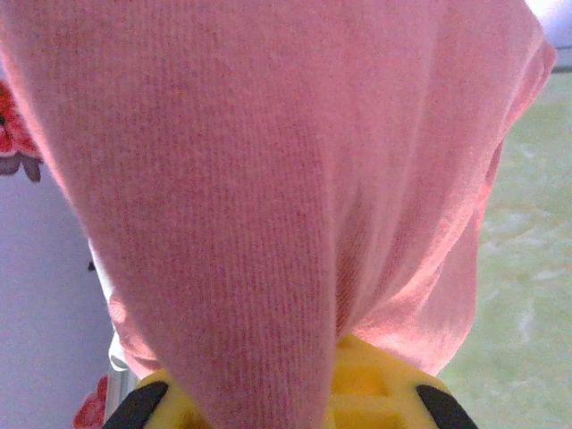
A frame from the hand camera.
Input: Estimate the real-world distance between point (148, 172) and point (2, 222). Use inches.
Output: About 13.3 in.
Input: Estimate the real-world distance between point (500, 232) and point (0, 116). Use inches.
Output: About 18.6 in.
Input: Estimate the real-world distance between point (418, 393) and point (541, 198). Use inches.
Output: About 14.4 in.
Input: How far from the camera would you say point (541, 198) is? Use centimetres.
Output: About 34.2 cm.
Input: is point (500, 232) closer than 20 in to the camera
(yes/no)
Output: Yes.
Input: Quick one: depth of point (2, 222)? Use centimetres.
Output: About 30.2 cm.
